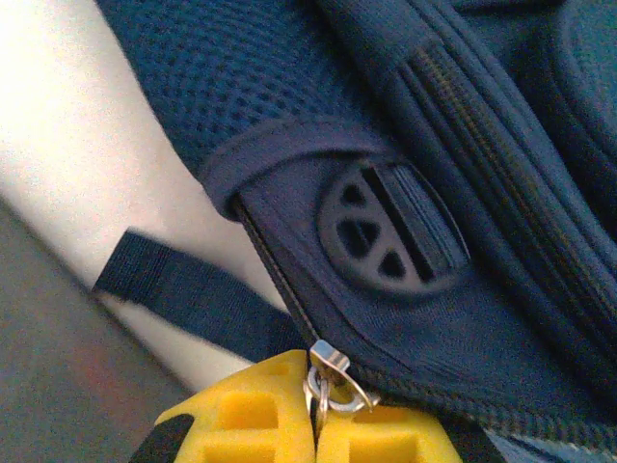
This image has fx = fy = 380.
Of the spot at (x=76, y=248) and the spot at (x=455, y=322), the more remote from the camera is the spot at (x=76, y=248).
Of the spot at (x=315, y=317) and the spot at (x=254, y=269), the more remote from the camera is the spot at (x=254, y=269).
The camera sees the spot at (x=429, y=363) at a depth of 7 cm.
